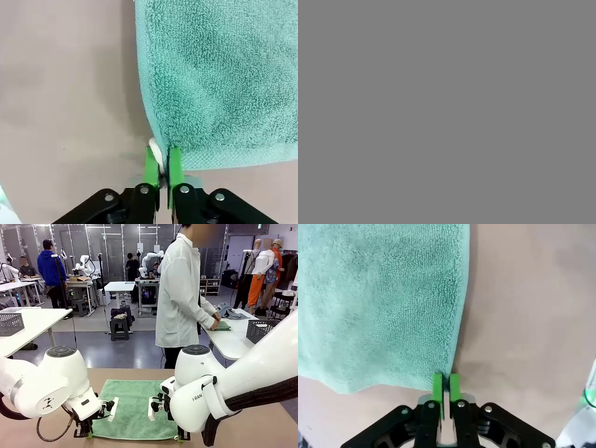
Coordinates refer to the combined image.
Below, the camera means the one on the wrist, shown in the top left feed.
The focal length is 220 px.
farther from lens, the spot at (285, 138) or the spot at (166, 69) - The spot at (285, 138)
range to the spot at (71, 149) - 15 cm
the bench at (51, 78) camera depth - 13 cm
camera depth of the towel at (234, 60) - 13 cm
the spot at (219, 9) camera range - 12 cm
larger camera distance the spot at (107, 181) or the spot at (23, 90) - The spot at (107, 181)
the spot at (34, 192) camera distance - 17 cm
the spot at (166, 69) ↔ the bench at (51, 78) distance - 7 cm
